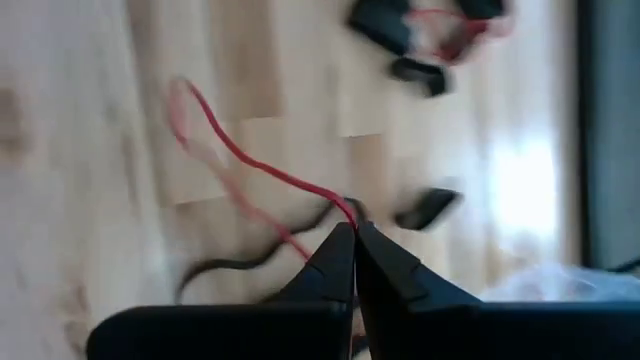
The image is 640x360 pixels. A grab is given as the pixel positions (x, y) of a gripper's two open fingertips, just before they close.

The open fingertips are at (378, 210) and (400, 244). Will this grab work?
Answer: No

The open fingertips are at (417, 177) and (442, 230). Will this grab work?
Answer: Yes

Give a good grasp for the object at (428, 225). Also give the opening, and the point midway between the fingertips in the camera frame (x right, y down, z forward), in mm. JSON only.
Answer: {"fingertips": [[417, 183], [430, 236]], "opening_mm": 48, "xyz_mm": [81, 25, 270]}

